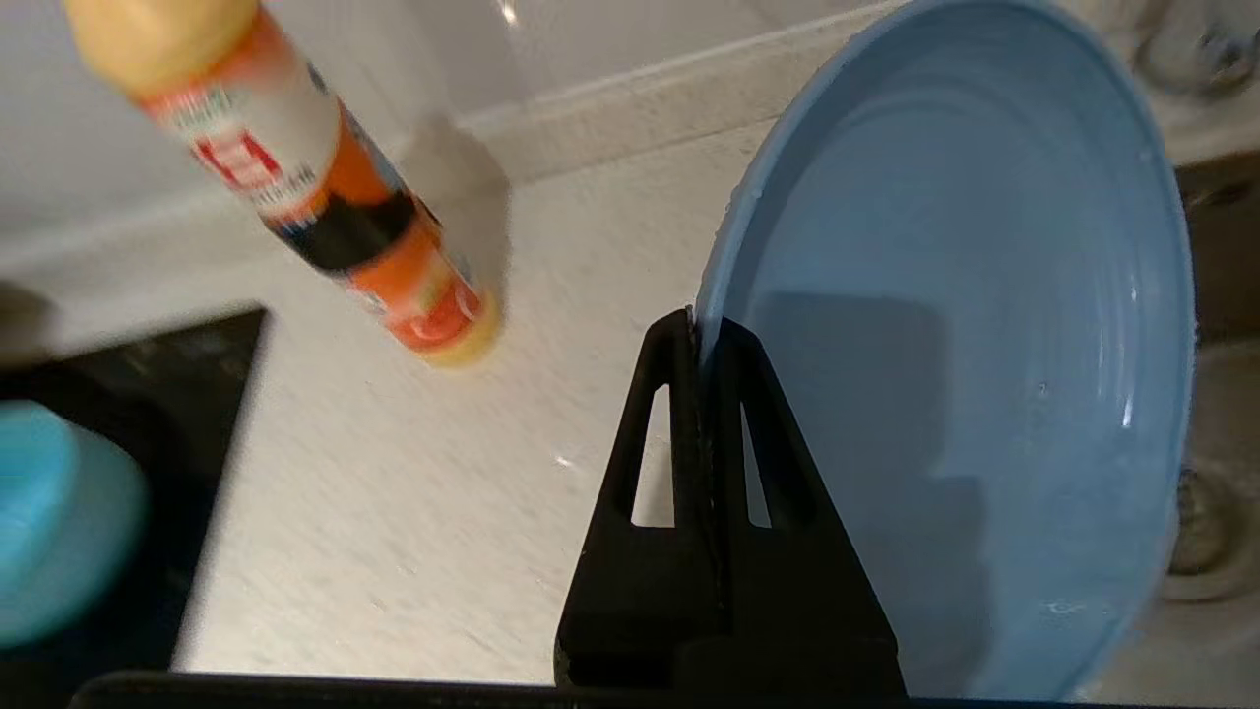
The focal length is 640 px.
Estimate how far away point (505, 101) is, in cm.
42.1
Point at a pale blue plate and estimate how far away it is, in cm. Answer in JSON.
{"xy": [947, 269], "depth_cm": 18.4}
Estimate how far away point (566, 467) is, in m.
0.318
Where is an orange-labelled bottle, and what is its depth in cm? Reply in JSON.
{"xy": [203, 60], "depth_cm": 20.4}
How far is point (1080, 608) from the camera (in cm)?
18.6
